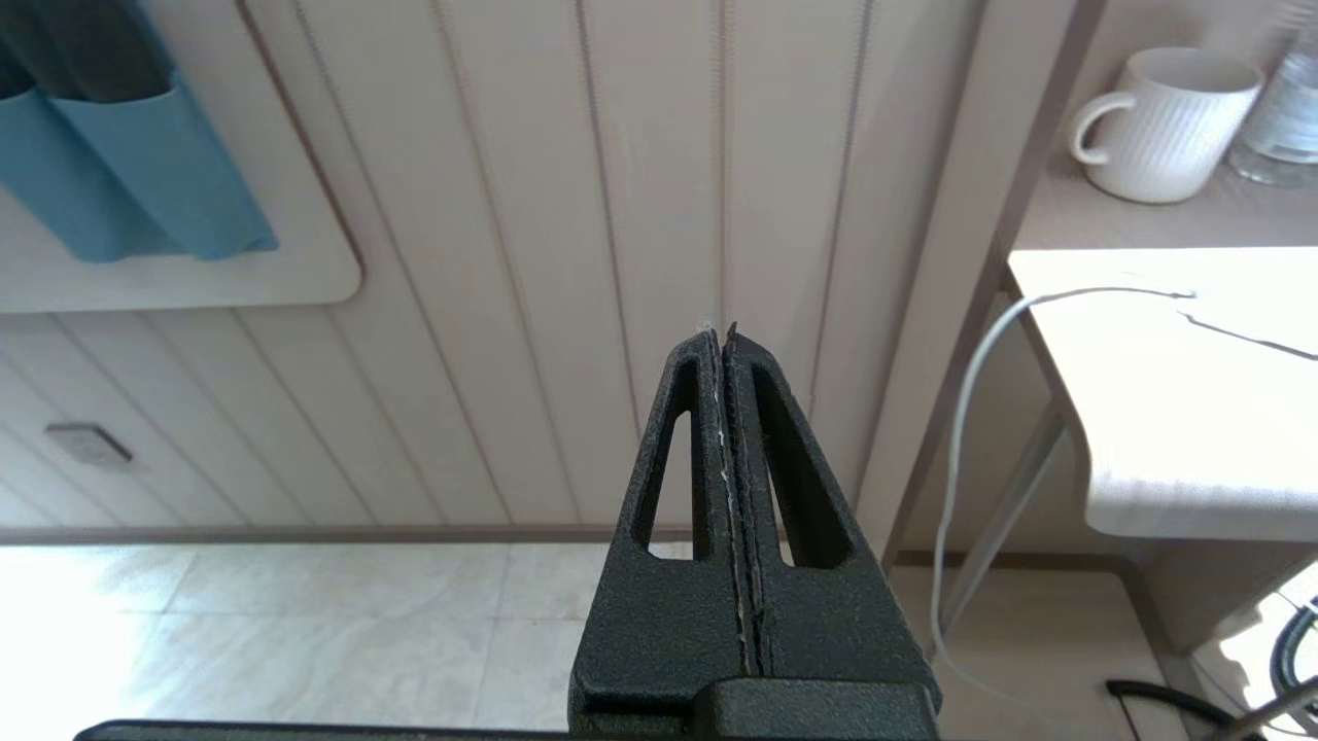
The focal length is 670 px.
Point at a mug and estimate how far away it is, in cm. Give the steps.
Location: (1182, 96)
Endpoints: (1114, 90), (1222, 154)
Apparent size = sqrt((1222 - 1114)^2 + (154 - 90)^2) = 126 px
Actual size: about 9.5 cm
Distance from the camera = focal length * actual size / apparent size = 670 * 9.5 / 126 = 50.5 cm
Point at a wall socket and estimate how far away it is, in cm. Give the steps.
Location: (84, 438)
Endpoints: (65, 423), (119, 469)
Apparent size = sqrt((119 - 65)^2 + (469 - 423)^2) = 71 px
Actual size: about 10.0 cm
Distance from the camera = focal length * actual size / apparent size = 670 * 10.0 / 71 = 94.4 cm
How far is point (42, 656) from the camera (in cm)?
107.6
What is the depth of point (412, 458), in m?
0.991
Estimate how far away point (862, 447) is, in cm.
95.0
